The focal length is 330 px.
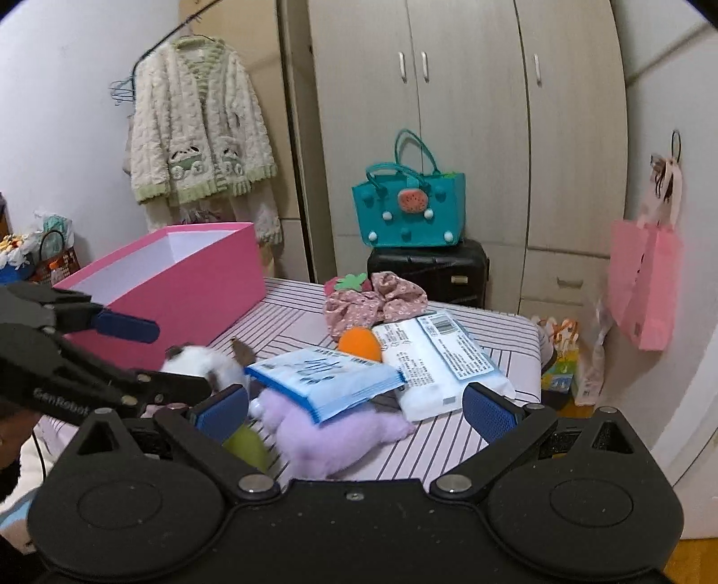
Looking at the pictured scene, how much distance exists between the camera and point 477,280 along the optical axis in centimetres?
89.8

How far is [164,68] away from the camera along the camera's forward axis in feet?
2.567

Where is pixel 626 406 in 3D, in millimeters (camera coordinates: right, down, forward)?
(758, 263, 672)

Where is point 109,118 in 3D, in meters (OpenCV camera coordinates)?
(-1.180, -0.937, 1.091)

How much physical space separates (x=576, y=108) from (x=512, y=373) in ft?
3.136

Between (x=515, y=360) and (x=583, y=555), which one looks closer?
(x=583, y=555)

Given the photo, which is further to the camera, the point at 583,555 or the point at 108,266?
the point at 108,266

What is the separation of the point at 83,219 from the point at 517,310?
1.901 metres

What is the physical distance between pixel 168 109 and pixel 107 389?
1.160 meters

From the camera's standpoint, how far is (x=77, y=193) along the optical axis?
1.082 m

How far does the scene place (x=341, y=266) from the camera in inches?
51.01

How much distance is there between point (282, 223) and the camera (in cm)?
144.5

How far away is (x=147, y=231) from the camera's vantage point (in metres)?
1.480

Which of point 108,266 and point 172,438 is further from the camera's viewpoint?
point 108,266

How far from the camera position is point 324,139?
1.076 metres

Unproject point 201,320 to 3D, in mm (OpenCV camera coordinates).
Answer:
(-176, 10, 361)

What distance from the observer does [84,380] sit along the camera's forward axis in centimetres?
10.5

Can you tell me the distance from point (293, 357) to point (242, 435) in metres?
0.106

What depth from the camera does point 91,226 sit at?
1193 millimetres

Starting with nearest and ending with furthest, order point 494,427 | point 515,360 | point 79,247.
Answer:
point 494,427 < point 515,360 < point 79,247

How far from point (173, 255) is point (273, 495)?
1.878 ft

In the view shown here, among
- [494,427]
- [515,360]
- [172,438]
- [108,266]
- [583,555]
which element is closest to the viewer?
[583,555]

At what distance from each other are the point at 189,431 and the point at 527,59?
3.796 ft
